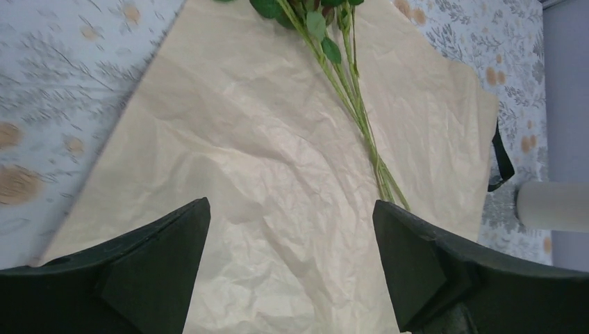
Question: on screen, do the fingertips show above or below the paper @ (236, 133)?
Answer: below

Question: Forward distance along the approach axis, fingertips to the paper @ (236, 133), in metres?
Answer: 0.147

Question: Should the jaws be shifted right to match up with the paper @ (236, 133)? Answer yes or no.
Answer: no

